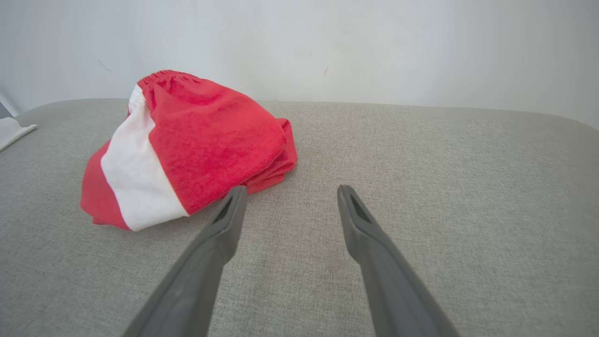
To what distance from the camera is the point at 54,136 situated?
303 mm

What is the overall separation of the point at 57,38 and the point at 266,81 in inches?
21.25

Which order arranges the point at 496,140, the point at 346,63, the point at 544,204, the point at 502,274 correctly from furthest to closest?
1. the point at 346,63
2. the point at 496,140
3. the point at 544,204
4. the point at 502,274

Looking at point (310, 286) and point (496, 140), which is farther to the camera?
point (496, 140)

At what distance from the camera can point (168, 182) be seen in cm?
14.8

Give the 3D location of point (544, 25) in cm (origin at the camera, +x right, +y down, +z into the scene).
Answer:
(41.8, -24.0, 35.7)

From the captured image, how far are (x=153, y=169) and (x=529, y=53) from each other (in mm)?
599

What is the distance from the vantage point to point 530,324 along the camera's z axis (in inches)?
4.89

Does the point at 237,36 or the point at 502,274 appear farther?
the point at 237,36

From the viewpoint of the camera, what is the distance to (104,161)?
145 millimetres

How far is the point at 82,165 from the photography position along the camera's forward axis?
0.796 ft

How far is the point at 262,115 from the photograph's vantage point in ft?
0.62

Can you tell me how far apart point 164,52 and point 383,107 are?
19.34 inches

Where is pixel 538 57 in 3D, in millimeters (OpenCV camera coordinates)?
(435, -198, 388)

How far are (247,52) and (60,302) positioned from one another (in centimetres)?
47.5

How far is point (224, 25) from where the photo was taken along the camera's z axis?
1.488 ft

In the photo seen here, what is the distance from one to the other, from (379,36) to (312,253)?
0.42 m

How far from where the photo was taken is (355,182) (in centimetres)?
20.7

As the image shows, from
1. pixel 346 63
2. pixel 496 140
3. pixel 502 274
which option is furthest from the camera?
pixel 346 63

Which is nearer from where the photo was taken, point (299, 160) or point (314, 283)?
point (314, 283)

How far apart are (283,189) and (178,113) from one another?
10.1cm

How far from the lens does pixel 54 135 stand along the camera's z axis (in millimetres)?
308

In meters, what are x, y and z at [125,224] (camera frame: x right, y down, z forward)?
(-0.113, 0.038, 0.147)
